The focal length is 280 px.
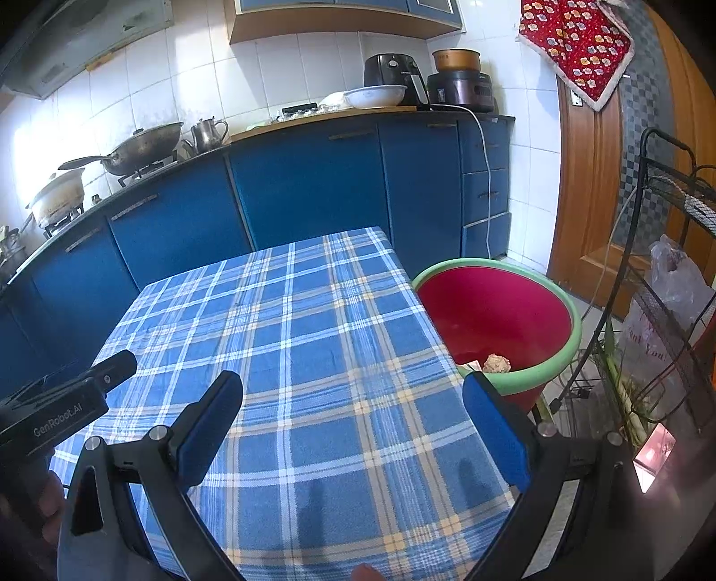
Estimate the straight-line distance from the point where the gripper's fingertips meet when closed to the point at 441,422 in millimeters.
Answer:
108

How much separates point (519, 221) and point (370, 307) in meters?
1.293

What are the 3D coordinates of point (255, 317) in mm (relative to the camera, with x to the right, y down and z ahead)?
(-132, 28, 347)

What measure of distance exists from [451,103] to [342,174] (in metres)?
0.675

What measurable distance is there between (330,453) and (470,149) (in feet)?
3.822

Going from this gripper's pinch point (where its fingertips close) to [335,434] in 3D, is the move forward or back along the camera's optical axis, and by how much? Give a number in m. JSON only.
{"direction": "forward", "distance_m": 0.068}

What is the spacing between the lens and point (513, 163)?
108.0 centimetres

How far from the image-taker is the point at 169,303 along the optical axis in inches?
16.88

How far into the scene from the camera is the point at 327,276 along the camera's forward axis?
400 mm

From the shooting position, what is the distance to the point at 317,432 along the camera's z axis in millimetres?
201

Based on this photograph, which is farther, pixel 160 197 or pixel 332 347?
pixel 160 197

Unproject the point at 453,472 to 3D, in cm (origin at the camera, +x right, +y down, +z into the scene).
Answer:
(6.9, 12.3, 15.4)

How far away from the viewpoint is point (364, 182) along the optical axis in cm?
81.4

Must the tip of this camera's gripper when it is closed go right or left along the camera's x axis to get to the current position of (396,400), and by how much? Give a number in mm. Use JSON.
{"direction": "right", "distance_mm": 33}

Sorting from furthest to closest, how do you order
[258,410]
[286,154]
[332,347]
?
[286,154] > [332,347] > [258,410]

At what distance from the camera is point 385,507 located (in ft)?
0.469

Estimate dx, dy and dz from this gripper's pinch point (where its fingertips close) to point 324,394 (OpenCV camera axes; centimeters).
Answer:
(-2.8, 5.1, 10.3)

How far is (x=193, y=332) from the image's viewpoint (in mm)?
343

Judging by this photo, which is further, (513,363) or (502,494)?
(513,363)

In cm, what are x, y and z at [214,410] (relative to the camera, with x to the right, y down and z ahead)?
(-4.9, 4.0, 8.1)

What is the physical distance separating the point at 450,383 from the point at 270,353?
0.189 m

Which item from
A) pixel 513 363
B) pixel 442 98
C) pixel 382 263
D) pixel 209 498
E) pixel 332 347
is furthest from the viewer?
pixel 442 98

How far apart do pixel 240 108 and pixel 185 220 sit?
26.50 inches

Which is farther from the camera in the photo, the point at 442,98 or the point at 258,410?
the point at 442,98

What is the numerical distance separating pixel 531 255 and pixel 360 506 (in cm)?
148.1

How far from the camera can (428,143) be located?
84.7cm

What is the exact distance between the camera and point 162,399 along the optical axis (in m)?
0.245
